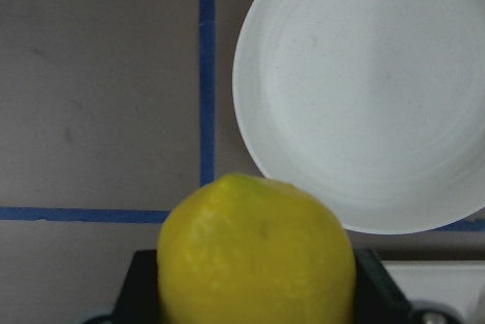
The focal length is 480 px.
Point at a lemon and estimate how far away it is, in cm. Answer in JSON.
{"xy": [254, 257], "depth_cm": 12.0}
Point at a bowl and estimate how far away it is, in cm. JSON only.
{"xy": [391, 63], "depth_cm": 30.5}
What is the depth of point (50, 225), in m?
0.342
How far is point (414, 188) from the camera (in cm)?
32.1
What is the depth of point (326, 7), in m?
0.297
